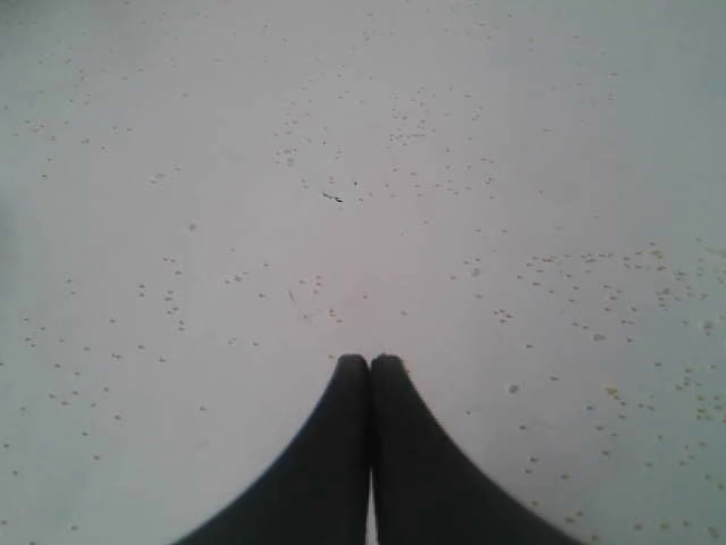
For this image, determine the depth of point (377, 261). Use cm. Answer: 28.9 centimetres.
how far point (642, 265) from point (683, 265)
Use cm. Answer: 1.8 centimetres.
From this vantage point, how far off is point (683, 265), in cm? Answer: 26.7 centimetres.
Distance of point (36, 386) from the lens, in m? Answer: 0.263 metres.
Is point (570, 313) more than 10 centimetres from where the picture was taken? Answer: Yes.
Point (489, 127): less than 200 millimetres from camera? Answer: No.
